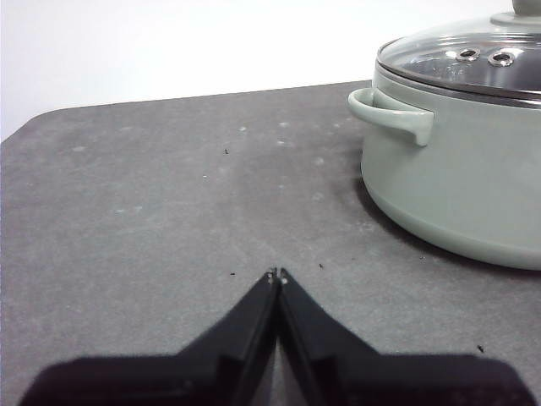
(1) Tell me the depth offset from the point at [282, 314] to the point at [190, 270].
A. 21.7cm
B. 13.7cm
C. 34.2cm
D. 8.7cm
Solution: A
(2) Check: the point at [388, 204] nearer than 80cm to camera?
A. Yes
B. No
Solution: A
(3) Report the point-to-point distance between the point at [221, 29] and the point at [388, 204].
A. 25.4cm
B. 116.3cm
C. 54.4cm
Solution: C
(4) Which is the more faraway one, the point at [95, 330] or the point at [431, 18]?
A. the point at [95, 330]
B. the point at [431, 18]
Solution: B
(5) What's the camera's distance to the point at [405, 172]?
A. 17.3cm
B. 29.8cm
Solution: B
